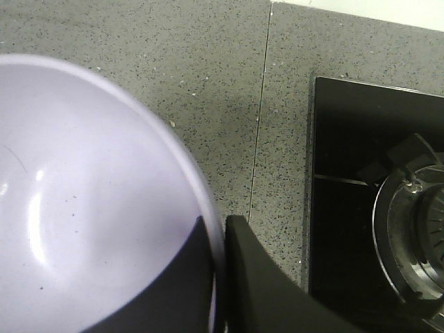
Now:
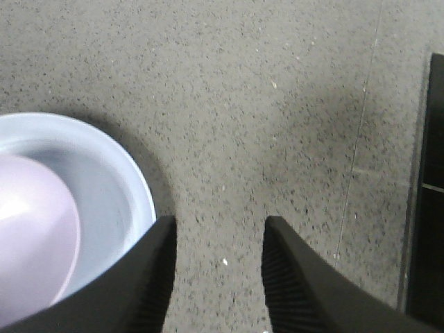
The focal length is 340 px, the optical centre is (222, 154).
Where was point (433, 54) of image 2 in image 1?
[317, 78]
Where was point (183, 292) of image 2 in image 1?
out of view
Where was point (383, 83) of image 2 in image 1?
[273, 111]
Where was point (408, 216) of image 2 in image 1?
[302, 236]
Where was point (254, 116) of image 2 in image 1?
hidden
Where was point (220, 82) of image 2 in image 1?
hidden
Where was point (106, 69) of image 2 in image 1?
out of view
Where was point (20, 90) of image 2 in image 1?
out of view
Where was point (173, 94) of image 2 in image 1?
hidden
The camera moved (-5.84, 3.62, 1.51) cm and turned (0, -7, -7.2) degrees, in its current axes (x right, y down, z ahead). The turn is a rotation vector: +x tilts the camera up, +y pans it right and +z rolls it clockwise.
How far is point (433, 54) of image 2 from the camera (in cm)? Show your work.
Same point in image 1: (317, 78)
Lens distortion: small
Corrected for the turn = (317, 78) rotated by (0, 7, 7.2) degrees = (373, 90)
Parallax in x = 373 - 433 = -60 px
Pixels from centre = 373 - 222 = 151 px
Depth = (focal length * move right - pixels from centre * move ahead) / parallax = (340 * (-5.84) - 151 * 1.51) / (-60) = (-1985.6 - 228.01) / (-60) = -2213.61 / (-60) = 36.9 cm
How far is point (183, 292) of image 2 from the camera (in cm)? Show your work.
Same point in image 1: out of view, so can't triangulate
Estimated depth ~ 27.7 cm
